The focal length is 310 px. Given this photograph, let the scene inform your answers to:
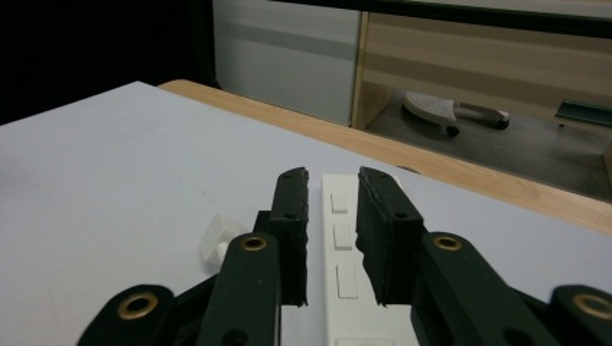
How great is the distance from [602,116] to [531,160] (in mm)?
466

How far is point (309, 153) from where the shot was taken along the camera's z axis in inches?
16.80

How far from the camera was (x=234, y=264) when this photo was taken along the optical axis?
6.3 centimetres

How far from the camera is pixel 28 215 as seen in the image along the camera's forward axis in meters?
0.322

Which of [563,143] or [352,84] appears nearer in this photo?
[352,84]

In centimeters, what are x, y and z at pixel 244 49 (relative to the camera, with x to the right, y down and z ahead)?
(-31.3, -63.4, 161.1)

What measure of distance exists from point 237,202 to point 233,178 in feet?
0.155

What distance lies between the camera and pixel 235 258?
65 mm

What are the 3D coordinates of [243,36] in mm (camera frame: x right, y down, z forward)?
(-313, -685, 1575)

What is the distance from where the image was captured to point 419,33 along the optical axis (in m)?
1.283

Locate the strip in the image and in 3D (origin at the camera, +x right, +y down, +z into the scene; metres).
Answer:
(339, 238), at (0.029, 0.056, 0.269)

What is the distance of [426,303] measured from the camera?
70 mm

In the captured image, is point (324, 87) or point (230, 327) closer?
point (230, 327)

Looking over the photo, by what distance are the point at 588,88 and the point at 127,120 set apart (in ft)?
4.809

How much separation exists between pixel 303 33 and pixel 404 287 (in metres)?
1.521

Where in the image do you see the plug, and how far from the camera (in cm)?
[218, 240], 25.6 cm

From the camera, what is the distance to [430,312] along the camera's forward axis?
6.9cm

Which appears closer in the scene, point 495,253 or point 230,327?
point 230,327

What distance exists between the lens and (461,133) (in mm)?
1816
